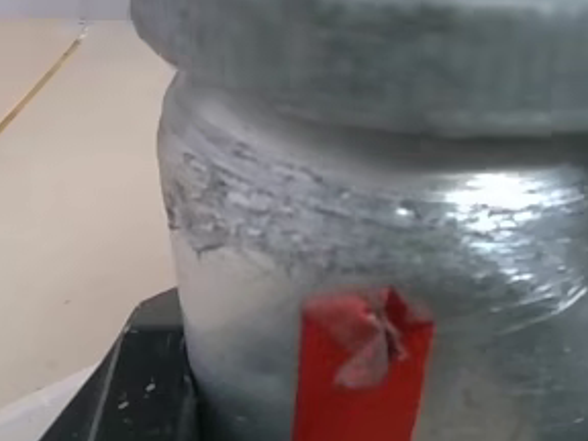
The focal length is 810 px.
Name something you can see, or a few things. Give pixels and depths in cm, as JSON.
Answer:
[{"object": "small cylindrical jar", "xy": [403, 376], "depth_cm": 5.9}]

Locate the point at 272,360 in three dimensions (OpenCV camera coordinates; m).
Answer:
(-0.002, 0.011, 0.063)

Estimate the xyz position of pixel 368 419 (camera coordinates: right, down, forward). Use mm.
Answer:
(6, 15, 60)

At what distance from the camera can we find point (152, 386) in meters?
0.07

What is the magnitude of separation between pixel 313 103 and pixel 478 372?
23 millimetres

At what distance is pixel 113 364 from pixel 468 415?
0.106 feet

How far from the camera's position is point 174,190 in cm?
6.5

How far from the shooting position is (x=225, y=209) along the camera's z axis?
61 mm

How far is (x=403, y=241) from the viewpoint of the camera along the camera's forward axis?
5.6 cm

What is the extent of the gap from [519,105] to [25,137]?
47.1cm

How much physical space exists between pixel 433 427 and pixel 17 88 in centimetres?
53.8

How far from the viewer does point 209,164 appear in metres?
0.06

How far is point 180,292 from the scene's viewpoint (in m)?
0.07

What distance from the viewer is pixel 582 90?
0.05 m

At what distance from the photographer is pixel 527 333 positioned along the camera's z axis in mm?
59
